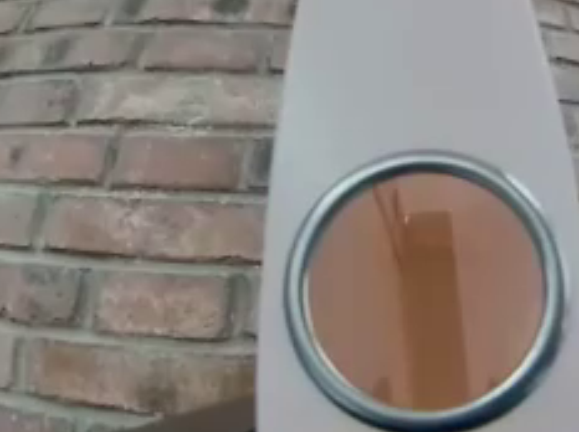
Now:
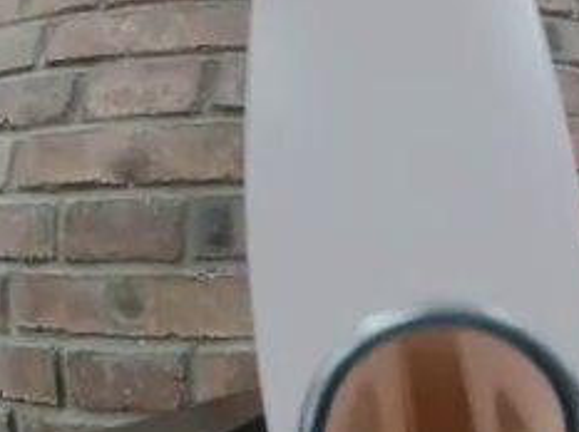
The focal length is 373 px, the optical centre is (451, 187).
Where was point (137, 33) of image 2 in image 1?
[150, 231]
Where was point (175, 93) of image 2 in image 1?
[199, 315]
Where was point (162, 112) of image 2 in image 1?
[187, 337]
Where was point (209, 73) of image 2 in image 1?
[238, 293]
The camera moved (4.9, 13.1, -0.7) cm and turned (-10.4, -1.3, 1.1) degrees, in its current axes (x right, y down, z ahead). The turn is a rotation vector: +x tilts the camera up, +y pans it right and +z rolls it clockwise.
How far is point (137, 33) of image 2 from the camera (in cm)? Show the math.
In image 1: (150, 231)
Lens distortion: too large to triangulate
Depth by eye: about 26.3 cm
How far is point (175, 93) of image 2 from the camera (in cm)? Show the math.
In image 1: (199, 315)
Lens distortion: too large to triangulate
Depth by eye: about 26.4 cm
